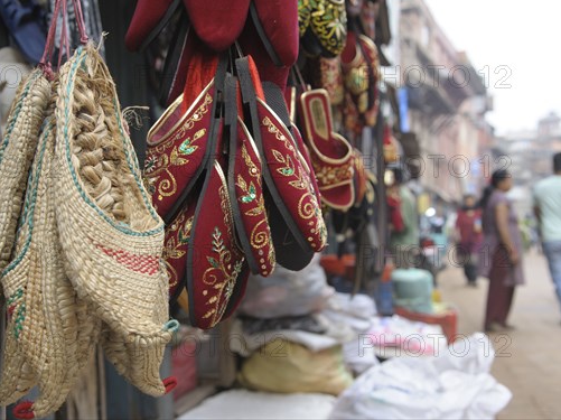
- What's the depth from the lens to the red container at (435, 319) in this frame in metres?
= 4.45
